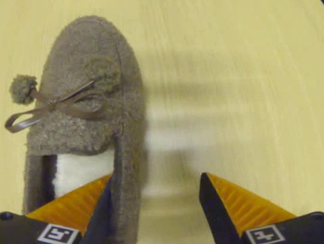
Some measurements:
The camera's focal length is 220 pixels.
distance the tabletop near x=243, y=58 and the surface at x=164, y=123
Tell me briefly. ~12 centimeters
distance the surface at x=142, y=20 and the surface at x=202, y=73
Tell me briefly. ~10 centimeters
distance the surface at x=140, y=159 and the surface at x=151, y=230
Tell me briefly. ~8 centimeters
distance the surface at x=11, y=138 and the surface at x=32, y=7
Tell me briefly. ~20 centimeters
